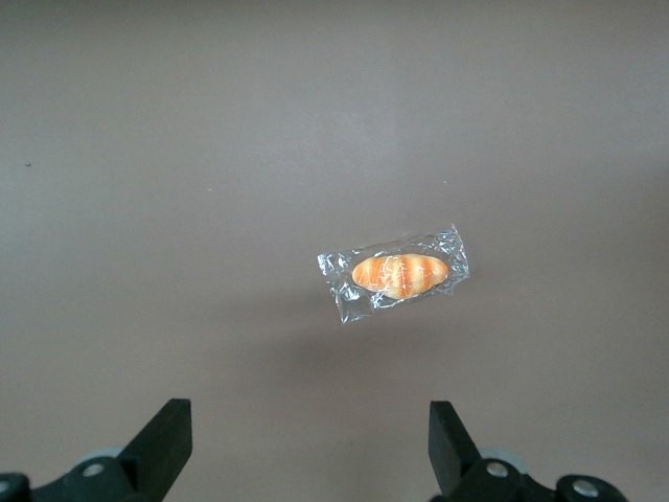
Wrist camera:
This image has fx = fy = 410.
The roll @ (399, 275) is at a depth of 22.0in.
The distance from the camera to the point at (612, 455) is 23.5in.
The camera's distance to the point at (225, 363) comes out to 23.4in.
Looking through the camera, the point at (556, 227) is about 22.3in away.
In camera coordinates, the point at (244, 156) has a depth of 22.1in.
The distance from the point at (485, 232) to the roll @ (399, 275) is 5.4in.
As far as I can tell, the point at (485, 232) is 22.4in from the camera.
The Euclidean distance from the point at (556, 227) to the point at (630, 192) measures 4.4in.
